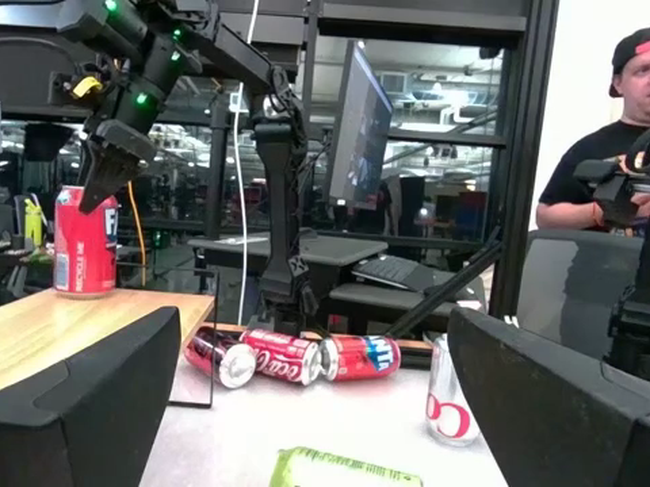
**In this image, which is closer: the Coca-Cola can @ (452, 426) or the canned beverage @ (287, 353)?**
the Coca-Cola can

**Compared to 1 inch, is the canned beverage @ (287, 353) wider? True or false?**
true

**Roughly how long would you say the canned beverage @ (287, 353) is? Give it in inches.**
4.0 inches

